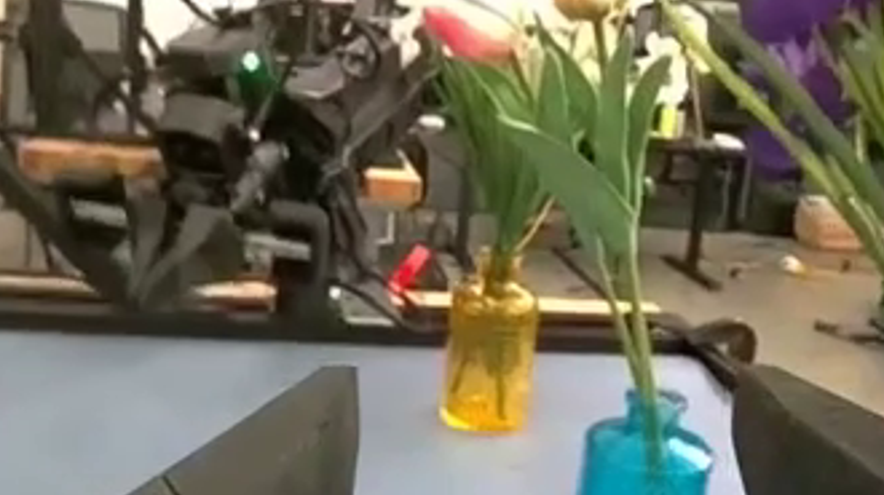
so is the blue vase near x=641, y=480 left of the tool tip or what no
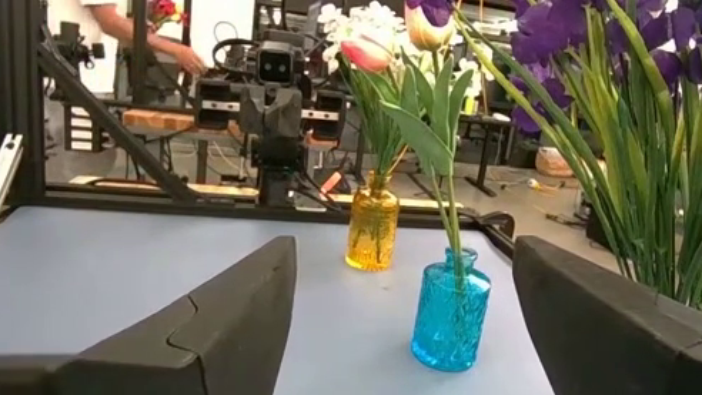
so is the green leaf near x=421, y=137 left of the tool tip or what no
